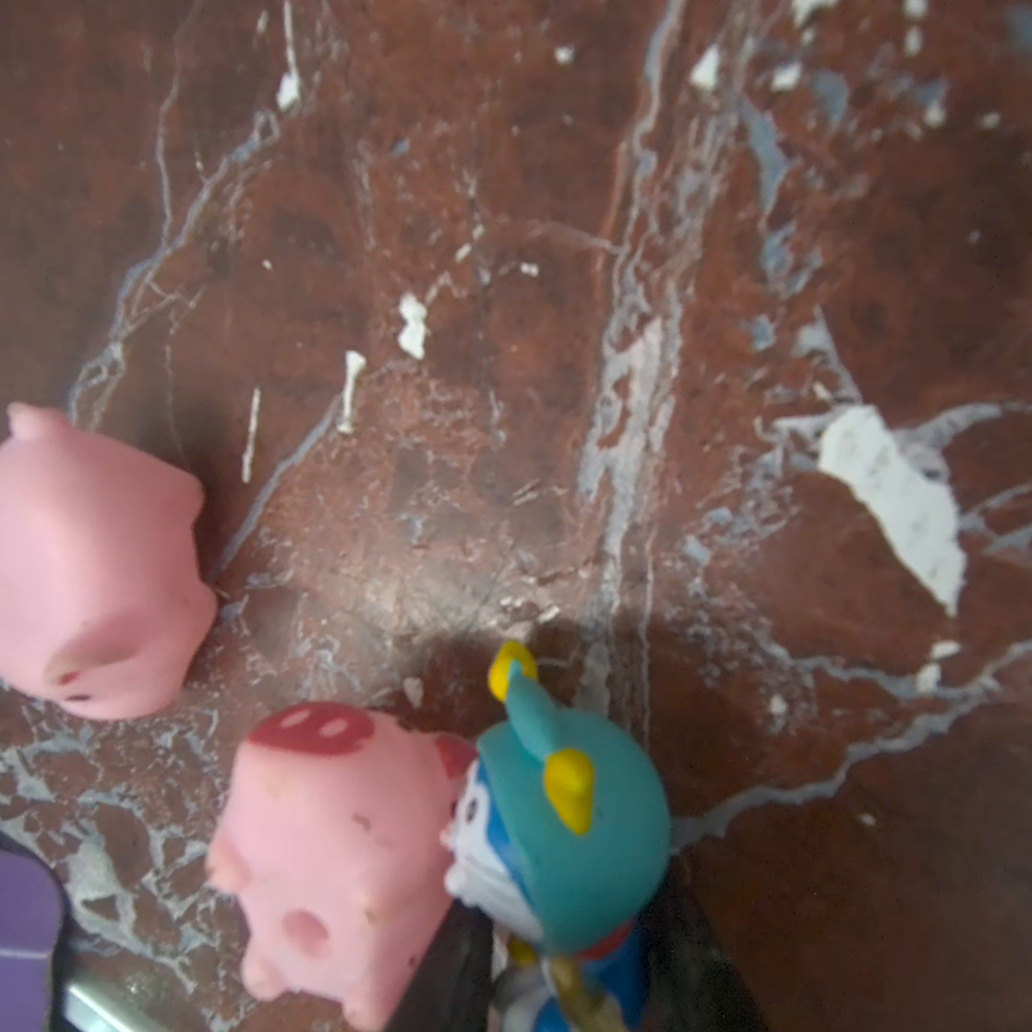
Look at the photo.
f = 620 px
Tracing a straight line with your finger from the teal-hatted figurine seen at (x=567, y=817) toward the pink pig seen at (x=328, y=846), do you move left or right?
left
From the viewpoint of someone looking back toward the camera, is the pink pig seen at (x=328, y=846) right of the teal-hatted figurine seen at (x=567, y=817)?
yes
